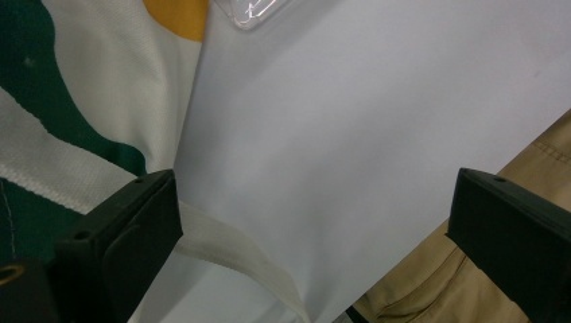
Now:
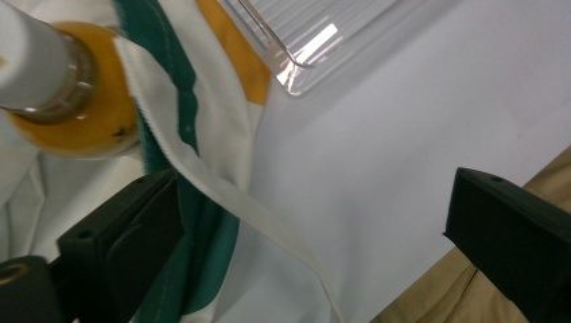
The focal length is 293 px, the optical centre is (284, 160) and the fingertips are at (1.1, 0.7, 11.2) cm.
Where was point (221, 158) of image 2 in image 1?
[128, 114]
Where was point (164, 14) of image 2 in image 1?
out of view
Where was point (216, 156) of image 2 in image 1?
[119, 112]
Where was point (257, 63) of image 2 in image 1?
out of view
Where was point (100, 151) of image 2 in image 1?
out of view
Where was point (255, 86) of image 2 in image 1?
[185, 14]
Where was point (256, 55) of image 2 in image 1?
out of view
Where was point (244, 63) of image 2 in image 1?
out of view
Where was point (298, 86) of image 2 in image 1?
[248, 14]
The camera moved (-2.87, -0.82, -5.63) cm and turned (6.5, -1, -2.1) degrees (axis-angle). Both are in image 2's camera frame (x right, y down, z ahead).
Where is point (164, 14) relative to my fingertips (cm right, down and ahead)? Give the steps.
Same point in image 1: out of view, so can't triangulate
Estimated depth ≈ 14.5 cm
Right of the camera ≈ -6.0 cm
Down from the camera ≈ -7.4 cm
Offset = (right, down, depth) - fingertips = (-6.0, -7.4, 14.5) - (1.1, 0.7, 11.2) = (-7.1, -8.1, 3.3) cm
Would closing now pinch that exact spot? no
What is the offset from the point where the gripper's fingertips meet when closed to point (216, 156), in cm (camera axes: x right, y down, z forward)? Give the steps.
Same point in image 1: (119, 112)
Lens distortion: small
With the camera's turn undone = (119, 112) rotated by (-6.5, 1, 2.1) degrees = (129, 140)
Disparity in x = 129 - 216 = -87 px
Pixels from centre = 129 - 284 = -155 px
Depth = (focal length * move right - pixels from centre * move ahead) / disparity = (293 * (-2.87) - (-155) * (-5.63)) / (-87) = (-840.91 - 872.65) / (-87) = -1713.56 / (-87) = 19.7 cm
Right of the camera = (x - centre x) * depth / focal length = (216 - 284) * 19.7 / 293 = -4.6 cm
Down from the camera = (y - centre y) * depth / focal length = (156 - 160) * 19.7 / 293 = -0.3 cm
Offset = (right, down, depth) - fingertips = (-4.6, -0.3, 19.7) - (1.1, 0.7, 11.2) = (-5.7, -1.0, 8.5) cm
Would closing now pinch that exact spot? no
